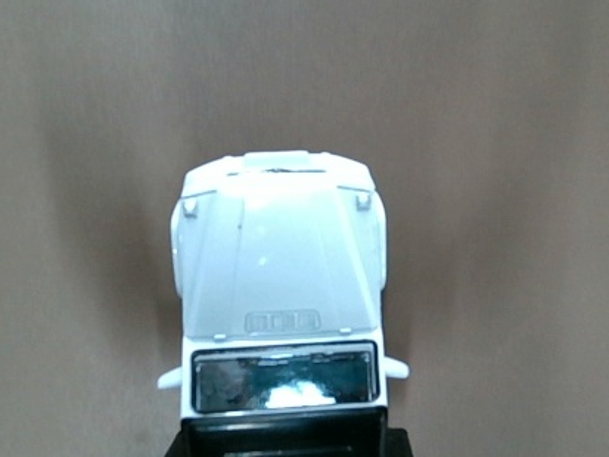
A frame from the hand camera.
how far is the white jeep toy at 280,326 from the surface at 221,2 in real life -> 8.3 cm
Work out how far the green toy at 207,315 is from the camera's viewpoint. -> no green toy in view
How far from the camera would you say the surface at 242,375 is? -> 12.5 cm
